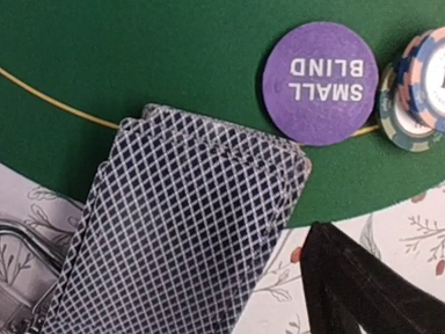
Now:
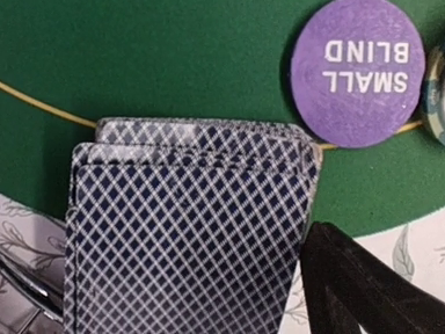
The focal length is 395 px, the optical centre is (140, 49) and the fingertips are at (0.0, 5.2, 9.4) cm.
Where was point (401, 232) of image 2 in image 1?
[366, 221]
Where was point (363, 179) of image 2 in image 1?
[327, 172]
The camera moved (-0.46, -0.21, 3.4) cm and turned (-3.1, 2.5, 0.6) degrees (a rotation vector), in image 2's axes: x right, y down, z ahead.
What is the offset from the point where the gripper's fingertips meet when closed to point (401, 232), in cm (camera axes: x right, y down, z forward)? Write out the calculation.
Match in image 1: (366, 221)
Lens distortion: too large to triangulate
Estimated depth ≈ 11.0 cm
Right of the camera ≈ 9.4 cm
Down from the camera ≈ 6.5 cm
From the fingertips = (right, down, depth) − fingertips = (9.4, 6.5, 11.0) − (0.0, 5.2, 9.4) = (9.4, 1.3, 1.6) cm
Between the fingers? no
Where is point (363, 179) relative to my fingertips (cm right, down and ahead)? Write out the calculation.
Match in image 1: (327, 172)
Lens distortion: too large to triangulate
Estimated depth ≈ 11.0 cm
Right of the camera ≈ 7.2 cm
Down from the camera ≈ 4.2 cm
From the fingertips = (right, down, depth) − fingertips = (7.2, 4.2, 11.0) − (0.0, 5.2, 9.4) = (7.2, -1.0, 1.6) cm
Between the fingers? no
